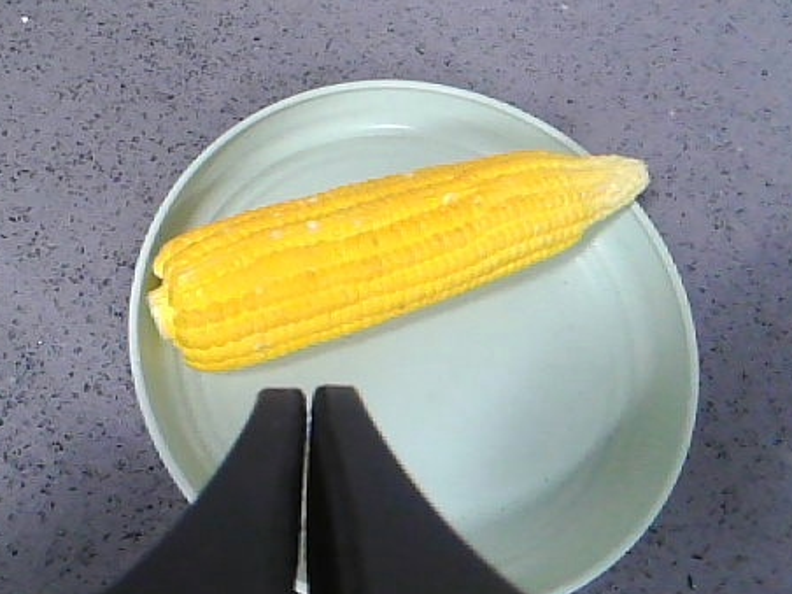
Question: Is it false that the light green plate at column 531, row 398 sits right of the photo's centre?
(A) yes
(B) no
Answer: B

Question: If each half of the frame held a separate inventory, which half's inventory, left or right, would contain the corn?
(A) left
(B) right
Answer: A

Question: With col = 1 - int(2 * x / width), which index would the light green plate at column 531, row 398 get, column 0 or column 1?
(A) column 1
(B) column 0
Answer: B

